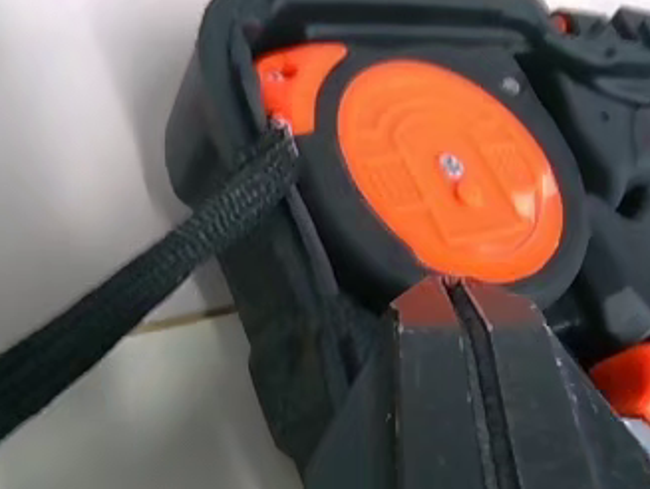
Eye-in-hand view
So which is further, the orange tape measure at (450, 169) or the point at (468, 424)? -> The orange tape measure at (450, 169)
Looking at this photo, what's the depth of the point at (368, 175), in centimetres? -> 13.3 centimetres
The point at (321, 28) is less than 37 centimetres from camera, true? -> Yes
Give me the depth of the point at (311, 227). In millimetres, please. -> 120 millimetres
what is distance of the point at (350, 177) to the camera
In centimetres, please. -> 13.1 centimetres
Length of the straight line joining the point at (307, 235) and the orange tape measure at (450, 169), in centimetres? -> 3.7 centimetres
